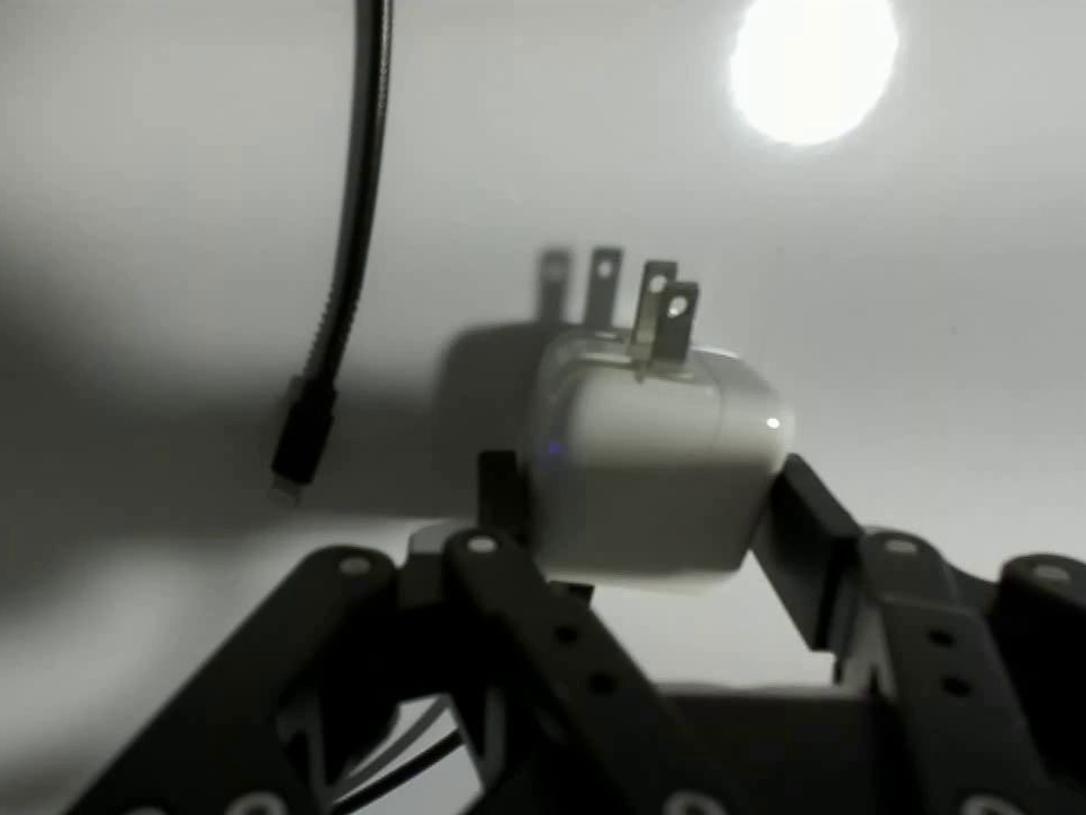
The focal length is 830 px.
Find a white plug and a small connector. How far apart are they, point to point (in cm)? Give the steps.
White plug: at (658, 443), depth: about 14.3 cm
Small connector: at (311, 409), depth: about 15.8 cm
Offset in the image plane: about 6.4 cm
Depth offset = 15.8 - 14.3 = 1.5 cm
Distance = sqrt(offset in the image plane^2 + depth offset^2) = sqrt(6.4^2 + 1.5^2) = 6.6 cm
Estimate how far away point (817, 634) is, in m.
0.14
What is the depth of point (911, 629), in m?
0.10
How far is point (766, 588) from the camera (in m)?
0.21
